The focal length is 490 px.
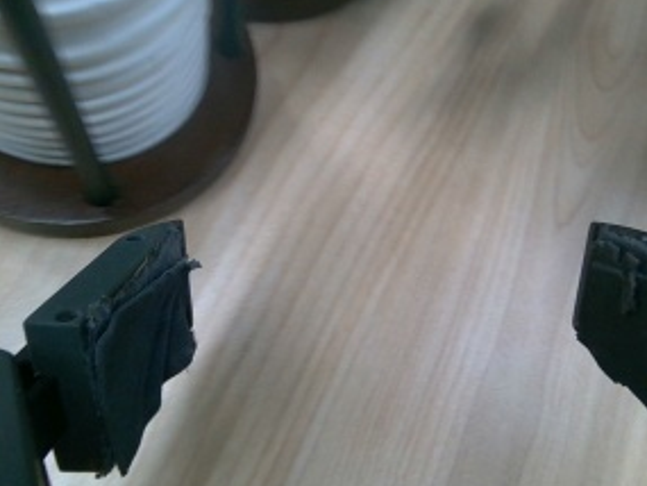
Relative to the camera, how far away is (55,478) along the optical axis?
0.401 ft

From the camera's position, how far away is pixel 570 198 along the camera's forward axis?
0.188 metres

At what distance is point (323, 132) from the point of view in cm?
17.4

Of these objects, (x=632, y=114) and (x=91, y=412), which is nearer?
(x=91, y=412)

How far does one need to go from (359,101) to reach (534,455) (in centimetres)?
13.3

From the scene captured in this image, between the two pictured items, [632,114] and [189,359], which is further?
[632,114]

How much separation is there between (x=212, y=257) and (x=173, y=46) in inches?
2.40

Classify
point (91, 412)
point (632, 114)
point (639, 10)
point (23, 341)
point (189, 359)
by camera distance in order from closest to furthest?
point (91, 412) < point (189, 359) < point (23, 341) < point (632, 114) < point (639, 10)

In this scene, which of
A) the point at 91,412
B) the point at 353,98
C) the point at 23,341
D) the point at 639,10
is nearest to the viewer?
the point at 91,412

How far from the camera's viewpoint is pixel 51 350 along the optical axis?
66 mm

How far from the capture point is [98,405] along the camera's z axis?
6.9 cm

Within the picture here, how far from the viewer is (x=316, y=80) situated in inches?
7.13

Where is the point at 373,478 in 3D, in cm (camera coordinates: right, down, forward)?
(1.4, 6.7, 13.9)

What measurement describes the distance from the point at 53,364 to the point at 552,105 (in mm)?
204

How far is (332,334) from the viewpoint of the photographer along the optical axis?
0.493ft

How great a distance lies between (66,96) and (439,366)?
124mm

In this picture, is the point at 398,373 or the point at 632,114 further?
the point at 632,114

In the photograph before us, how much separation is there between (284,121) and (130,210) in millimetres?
62

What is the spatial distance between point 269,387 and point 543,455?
0.088m

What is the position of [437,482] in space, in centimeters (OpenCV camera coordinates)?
(3.3, 7.0, 14.2)

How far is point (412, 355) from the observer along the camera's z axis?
0.504ft

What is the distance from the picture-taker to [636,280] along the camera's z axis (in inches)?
2.91

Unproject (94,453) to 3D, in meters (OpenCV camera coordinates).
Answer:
(-0.033, 0.030, 0.071)
